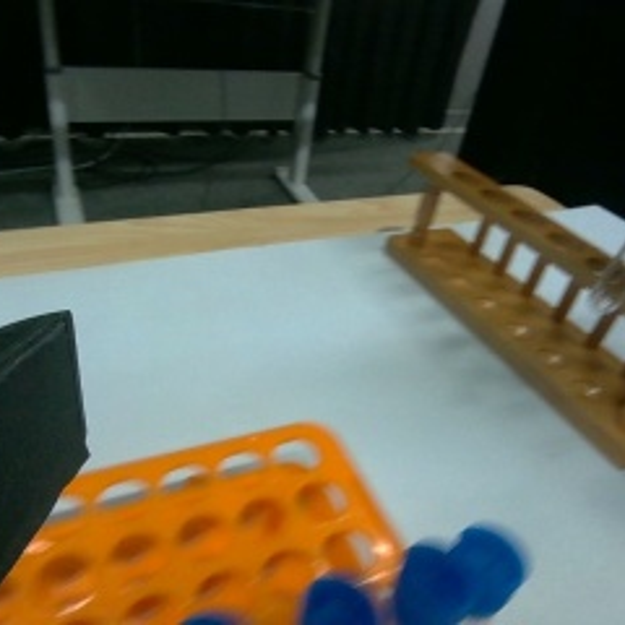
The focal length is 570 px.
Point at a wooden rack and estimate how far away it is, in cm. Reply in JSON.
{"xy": [587, 378], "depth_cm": 35.0}
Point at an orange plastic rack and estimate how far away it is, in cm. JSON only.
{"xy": [196, 529], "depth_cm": 19.8}
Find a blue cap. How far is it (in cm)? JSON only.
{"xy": [485, 558], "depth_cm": 12.7}
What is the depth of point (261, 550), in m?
0.193
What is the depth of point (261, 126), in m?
2.327
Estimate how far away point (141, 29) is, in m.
1.805
